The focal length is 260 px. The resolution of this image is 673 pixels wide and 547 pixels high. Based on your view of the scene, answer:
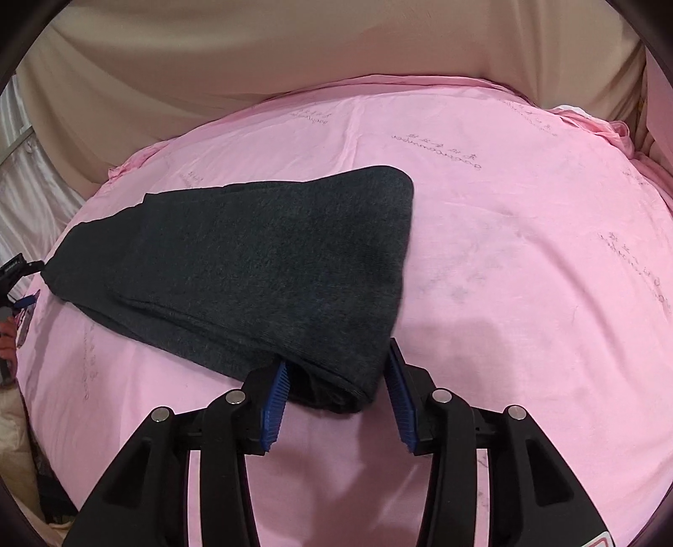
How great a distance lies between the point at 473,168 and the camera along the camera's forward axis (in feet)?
0.673

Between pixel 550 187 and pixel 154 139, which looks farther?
pixel 154 139

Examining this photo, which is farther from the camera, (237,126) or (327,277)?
(237,126)

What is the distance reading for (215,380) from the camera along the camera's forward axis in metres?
0.138

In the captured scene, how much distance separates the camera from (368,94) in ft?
1.147

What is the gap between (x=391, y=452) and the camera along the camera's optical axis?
3.90 inches

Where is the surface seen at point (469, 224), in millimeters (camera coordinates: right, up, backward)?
(95, 42, -168)

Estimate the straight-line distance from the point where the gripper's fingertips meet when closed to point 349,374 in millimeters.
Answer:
27

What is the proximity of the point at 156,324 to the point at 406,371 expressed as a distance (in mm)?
165

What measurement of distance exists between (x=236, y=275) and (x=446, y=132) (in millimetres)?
269

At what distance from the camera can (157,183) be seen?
385 millimetres

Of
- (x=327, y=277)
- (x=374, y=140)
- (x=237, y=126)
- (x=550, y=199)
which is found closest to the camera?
(x=327, y=277)

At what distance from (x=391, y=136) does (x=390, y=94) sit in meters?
0.158

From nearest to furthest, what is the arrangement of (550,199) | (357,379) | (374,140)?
(357,379), (550,199), (374,140)

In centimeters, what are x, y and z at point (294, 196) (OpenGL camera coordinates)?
(-3.1, 6.2, -17.5)

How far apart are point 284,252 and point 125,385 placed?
0.558ft

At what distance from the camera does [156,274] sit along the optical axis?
6.67 inches

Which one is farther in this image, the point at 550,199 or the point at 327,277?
the point at 550,199

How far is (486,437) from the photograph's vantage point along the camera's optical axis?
2.49 inches

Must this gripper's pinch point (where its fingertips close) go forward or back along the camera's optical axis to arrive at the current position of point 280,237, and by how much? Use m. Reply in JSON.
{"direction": "forward", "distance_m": 0.030}

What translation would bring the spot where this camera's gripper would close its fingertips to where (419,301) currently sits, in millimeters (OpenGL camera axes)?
(45, 27, -14)

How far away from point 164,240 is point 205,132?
1.367 ft

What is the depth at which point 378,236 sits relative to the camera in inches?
5.75

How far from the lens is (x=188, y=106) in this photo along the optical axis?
15.52 inches

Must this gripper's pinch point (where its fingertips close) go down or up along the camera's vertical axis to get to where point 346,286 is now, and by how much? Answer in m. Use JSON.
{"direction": "up", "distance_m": 0.035}

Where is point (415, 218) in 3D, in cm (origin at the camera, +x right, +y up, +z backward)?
(5.7, 4.8, -18.1)

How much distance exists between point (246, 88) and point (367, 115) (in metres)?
0.260
